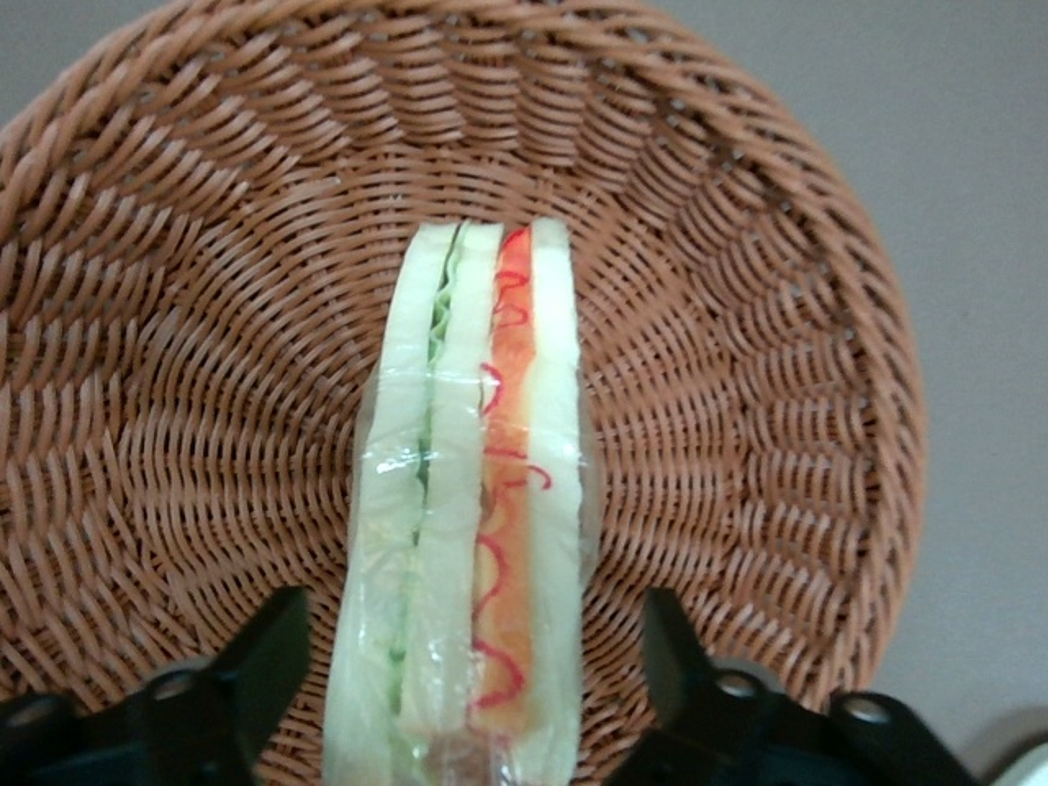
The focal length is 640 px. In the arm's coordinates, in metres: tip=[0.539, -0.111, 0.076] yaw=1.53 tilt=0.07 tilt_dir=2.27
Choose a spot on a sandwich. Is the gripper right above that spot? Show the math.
Sandwich: at (475, 541)
Where the gripper would land: (481, 604)
Offset right in the picture ≈ 0.000 m
Offset up in the picture ≈ 0.027 m
Picture right, in the arm's axes = (cos(yaw), sin(yaw)) = (cos(1.53), sin(1.53)) = (0.041, 0.999)
Picture up, in the arm's axes = (-sin(yaw), cos(yaw)) = (-0.999, 0.041)
Move = offset right × picture right + offset up × picture up = 0.000 × (0.041, 0.999) + 0.027 × (-0.999, 0.041) = (-0.027, 0.001) m
Goal = tip + move = (0.539, -0.111) + (-0.027, 0.001) = (0.512, -0.110) m
Distance to move = √((-0.027)² + 0.001²) = 0.027 m
Lined up (within 0.02 m)? 0.027 ≥ 0.02, so no
